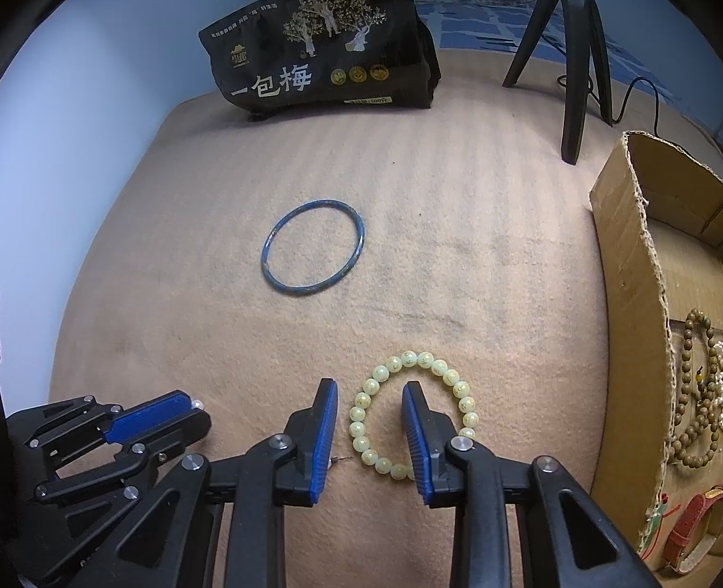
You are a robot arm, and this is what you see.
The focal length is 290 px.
**What's the camera's distance to the spot at pixel (259, 336) in mm? A rough figure will do. Number only.**
166

**Not the pixel distance, the real one: how far is the spot at pixel (464, 369) from the spot at pixel (329, 117) in mm? A rough figure will do. Number only.**
255

**Which has the lower depth value, the spot at pixel (379, 259) or the spot at pixel (498, 291)?**
spot at pixel (498, 291)

